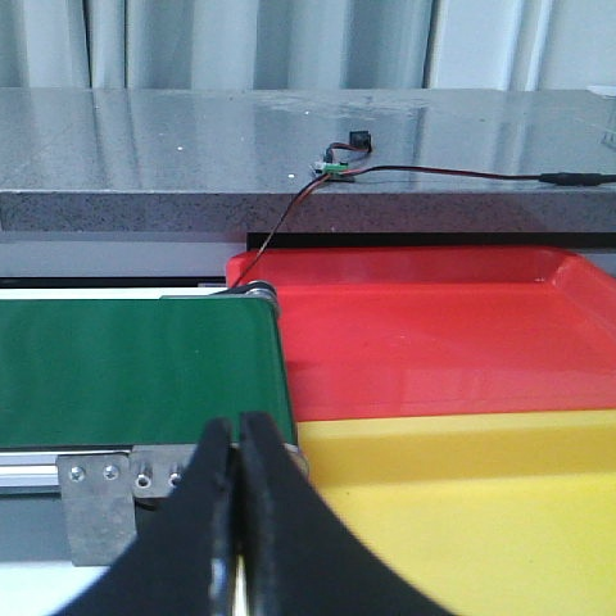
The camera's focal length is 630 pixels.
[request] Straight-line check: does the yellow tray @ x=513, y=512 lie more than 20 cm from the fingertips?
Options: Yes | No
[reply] Yes
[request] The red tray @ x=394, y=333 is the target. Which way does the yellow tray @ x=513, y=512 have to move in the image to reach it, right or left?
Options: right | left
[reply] left
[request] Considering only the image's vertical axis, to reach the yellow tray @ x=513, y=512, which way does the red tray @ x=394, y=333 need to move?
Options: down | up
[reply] down
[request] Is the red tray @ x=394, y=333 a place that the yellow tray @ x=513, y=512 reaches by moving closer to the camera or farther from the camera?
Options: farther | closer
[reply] farther
